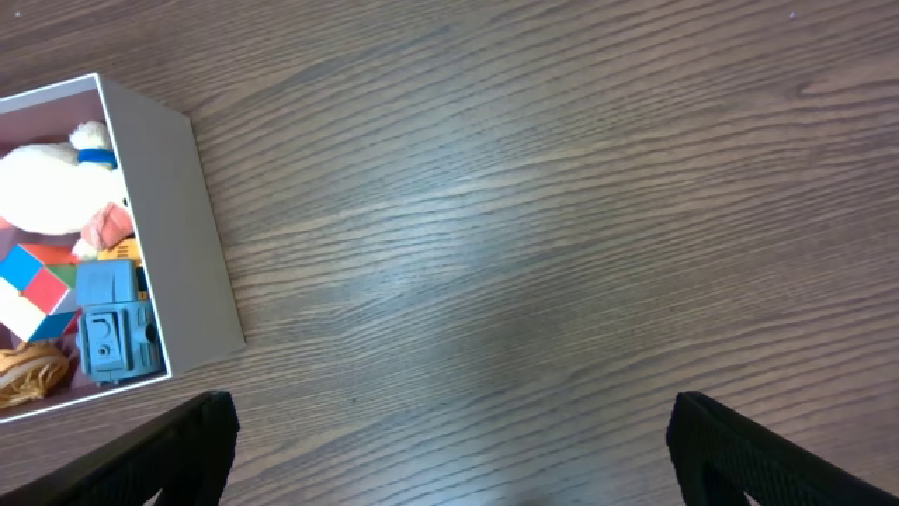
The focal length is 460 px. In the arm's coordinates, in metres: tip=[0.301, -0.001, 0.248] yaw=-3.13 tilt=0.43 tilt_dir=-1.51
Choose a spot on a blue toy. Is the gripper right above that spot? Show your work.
Blue toy: pixel (117, 323)
Going straight down, the gripper lands at: (454, 297)
Offset right in the picture ≈ -0.218 m
Offset up in the picture ≈ -0.014 m
Picture right, in the arm's axes = (cos(yaw), sin(yaw)) = (cos(-3.13), sin(-3.13)) = (-1.000, -0.012)
Picture up, in the arm's axes = (-sin(yaw), cos(yaw)) = (0.012, -1.000)
Move = offset right × picture right + offset up × picture up = -0.218 × (-1.000, -0.012) + (-0.014) × (0.012, -1.000) = (0.218, 0.017) m
Target = tip + move = (0.301, -0.001) + (0.218, 0.017) = (0.519, 0.016) m
Distance to move = √(0.218² + 0.017²) = 0.219 m
Lined up (within 0.02 m)? 0.219 ≥ 0.02, so no
